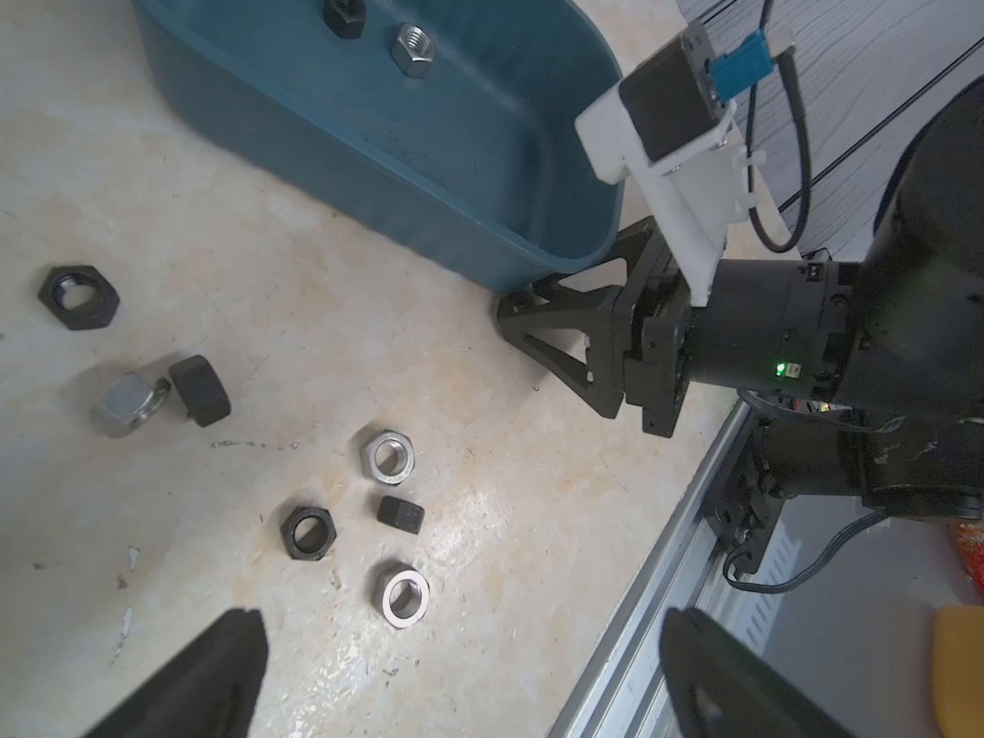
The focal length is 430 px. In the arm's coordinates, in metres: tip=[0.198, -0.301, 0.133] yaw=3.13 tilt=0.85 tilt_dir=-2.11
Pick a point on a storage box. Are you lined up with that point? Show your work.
Storage box: pixel (419, 188)
Spot straight below the gripper: (327, 555)
Error right in the image ≈ 0.015 m
Error up in the image ≈ 0.137 m
Image right, in the arm's axes = (cos(yaw), sin(yaw)) = (cos(3.13), sin(3.13)) = (-1.000, 0.012)
Image up, in the arm's axes = (-sin(yaw), cos(yaw)) = (-0.012, -1.000)
Move = error right * image right + error up * image up = 0.015 * (-1.000, 0.012) + 0.137 * (-0.012, -1.000) = (-0.017, -0.137) m
Goal = tip + move = (0.198, -0.301) + (-0.017, -0.137) = (0.181, -0.438) m
Length of the move = sqrt((-0.017)^2 + (-0.137)^2) = 0.138 m
Lined up (within 0.02 m)? 0.138 >= 0.02, so no
